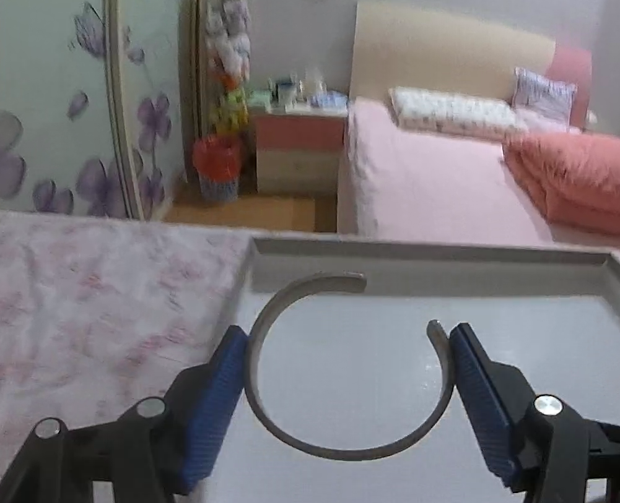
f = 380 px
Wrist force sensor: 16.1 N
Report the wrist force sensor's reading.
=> 16.1 N
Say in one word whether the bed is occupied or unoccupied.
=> Unoccupied
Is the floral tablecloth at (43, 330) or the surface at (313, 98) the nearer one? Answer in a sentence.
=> That's the floral tablecloth at (43, 330).
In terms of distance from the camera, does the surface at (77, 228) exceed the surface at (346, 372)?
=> Yes.
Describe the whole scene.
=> Two dark gripper fingers with blue pads hold a thin, C-shaped strip above a white surface with a grey border, next to a floral cloth. Behind it is a bedroom with a pink bed, pillows, a bundled coral-pink quilt and a cluttered nightstand. A red bin stands on the floor near panels decorated with purple flowers.
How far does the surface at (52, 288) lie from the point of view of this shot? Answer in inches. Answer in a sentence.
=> It's roughly 10.5 inches from the lens.
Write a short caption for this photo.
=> Gripper holding a curved strip in a bedroom
